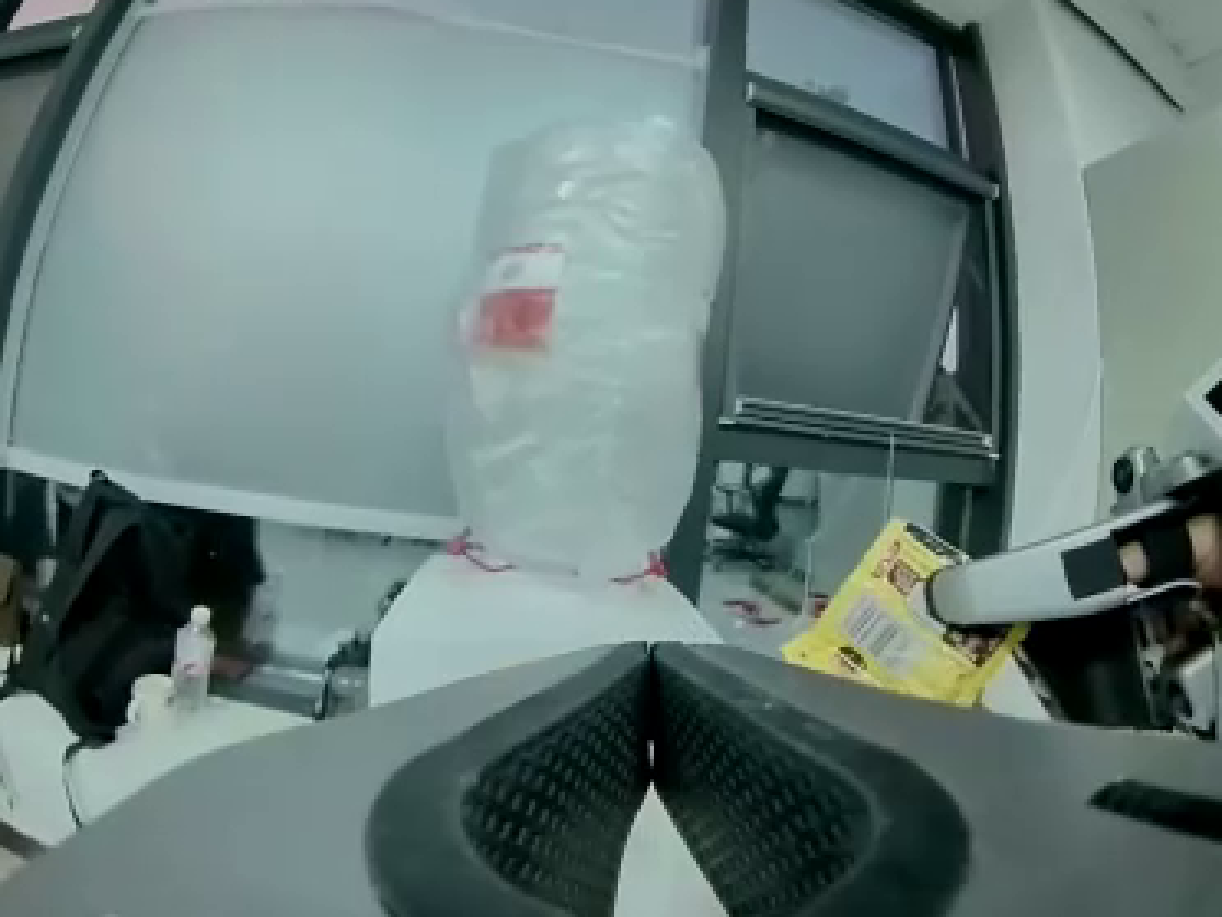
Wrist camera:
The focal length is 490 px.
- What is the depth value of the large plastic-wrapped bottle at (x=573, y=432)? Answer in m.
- 0.416 m
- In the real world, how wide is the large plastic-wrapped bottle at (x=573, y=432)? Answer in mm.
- 229 mm
